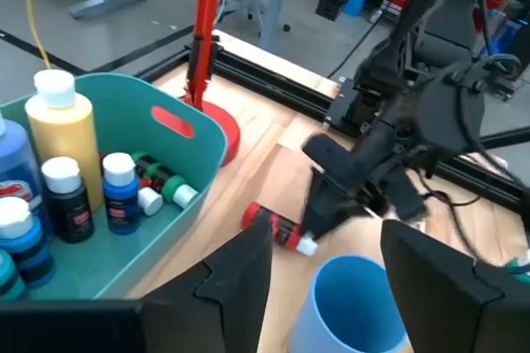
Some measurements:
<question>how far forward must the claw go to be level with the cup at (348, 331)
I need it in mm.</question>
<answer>175 mm</answer>
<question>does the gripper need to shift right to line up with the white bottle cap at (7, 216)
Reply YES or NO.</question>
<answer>NO</answer>
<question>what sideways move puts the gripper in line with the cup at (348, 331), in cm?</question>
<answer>4.0 cm right</answer>
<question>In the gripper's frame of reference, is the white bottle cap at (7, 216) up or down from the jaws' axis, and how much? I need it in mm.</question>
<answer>61 mm down</answer>
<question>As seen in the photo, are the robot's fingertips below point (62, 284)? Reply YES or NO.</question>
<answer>NO</answer>
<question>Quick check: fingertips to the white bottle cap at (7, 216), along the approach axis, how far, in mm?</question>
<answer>135 mm</answer>
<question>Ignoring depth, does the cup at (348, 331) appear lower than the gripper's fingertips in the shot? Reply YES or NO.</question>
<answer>YES</answer>
